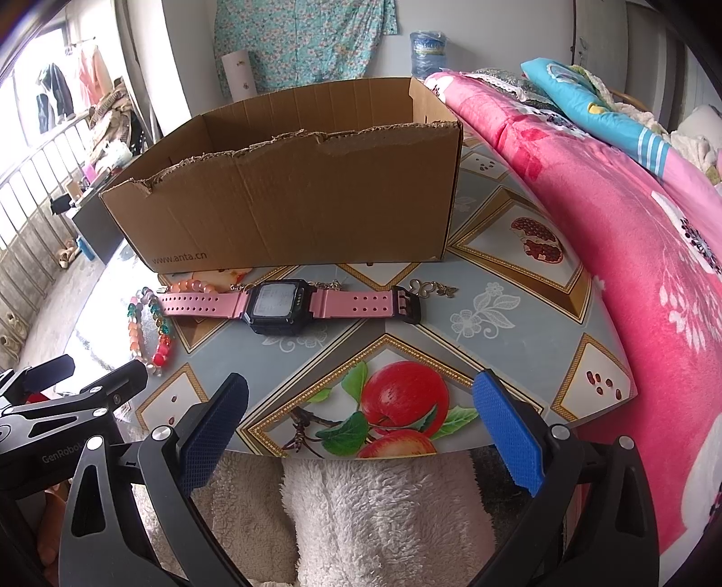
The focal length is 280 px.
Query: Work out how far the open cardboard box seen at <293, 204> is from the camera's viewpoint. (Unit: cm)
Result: About 17.7 cm.
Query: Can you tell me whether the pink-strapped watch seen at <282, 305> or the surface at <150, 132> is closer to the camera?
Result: The pink-strapped watch seen at <282, 305>.
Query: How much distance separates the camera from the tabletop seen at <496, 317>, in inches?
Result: About 7.0 in.
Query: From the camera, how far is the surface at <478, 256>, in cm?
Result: About 21.5 cm.
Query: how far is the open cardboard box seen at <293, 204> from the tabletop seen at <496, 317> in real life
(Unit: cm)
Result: About 16.1 cm.
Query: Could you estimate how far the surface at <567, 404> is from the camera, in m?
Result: About 0.130 m.
